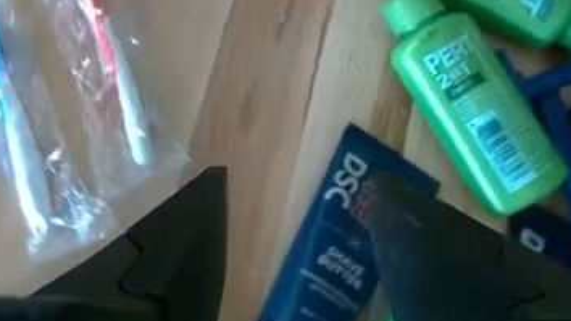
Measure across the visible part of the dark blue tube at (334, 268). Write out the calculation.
Actual size ≈ 3.4 cm
Edge pixels: (293, 243), (373, 292)
Apparent size = sqrt((373 - 293)^2 + (292 - 243)^2) = 94 px
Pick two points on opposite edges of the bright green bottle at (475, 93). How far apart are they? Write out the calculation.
Actual size ≈ 3.7 cm
Edge pixels: (429, 122), (507, 73)
Apparent size = sqrt((507 - 429)^2 + (122 - 73)^2) = 92 px
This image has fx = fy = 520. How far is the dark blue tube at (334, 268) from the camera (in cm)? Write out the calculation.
Depth = focal length * actual size / apparent size = 520 * 3.4 / 94 = 18.8 cm
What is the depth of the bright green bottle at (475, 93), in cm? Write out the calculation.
Depth = focal length * actual size / apparent size = 520 * 3.7 / 92 = 20.9 cm
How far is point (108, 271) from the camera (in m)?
0.064
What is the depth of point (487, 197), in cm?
20.1
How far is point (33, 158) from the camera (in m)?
0.197
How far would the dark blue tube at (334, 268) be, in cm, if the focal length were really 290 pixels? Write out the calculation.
Depth = focal length * actual size / apparent size = 290 * 3.4 / 94 = 10.5 cm
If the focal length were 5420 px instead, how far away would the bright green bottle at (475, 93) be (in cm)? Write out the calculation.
Depth = focal length * actual size / apparent size = 5420 * 3.7 / 92 = 218.0 cm
